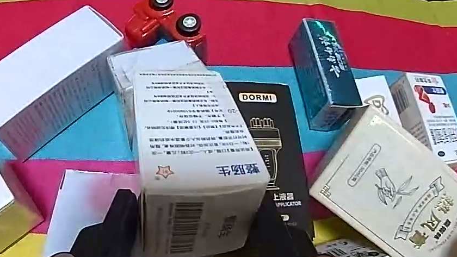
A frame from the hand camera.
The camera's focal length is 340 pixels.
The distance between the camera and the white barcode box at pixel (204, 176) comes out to 9.7 cm.
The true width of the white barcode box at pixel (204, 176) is 3.9 cm.
